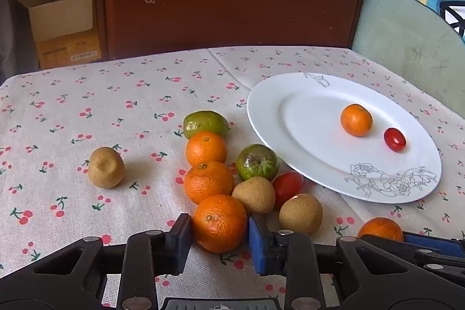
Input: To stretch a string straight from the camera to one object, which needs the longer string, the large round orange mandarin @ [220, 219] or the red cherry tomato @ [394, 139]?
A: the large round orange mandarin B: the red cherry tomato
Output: B
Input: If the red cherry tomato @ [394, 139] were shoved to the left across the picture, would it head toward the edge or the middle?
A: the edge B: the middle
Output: B
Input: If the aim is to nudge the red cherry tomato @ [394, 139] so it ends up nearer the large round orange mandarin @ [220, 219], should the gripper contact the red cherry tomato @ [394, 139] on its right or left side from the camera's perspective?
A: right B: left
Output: A
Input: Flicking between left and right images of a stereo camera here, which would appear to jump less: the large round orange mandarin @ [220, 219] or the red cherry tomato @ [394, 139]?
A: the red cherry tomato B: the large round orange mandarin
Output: A
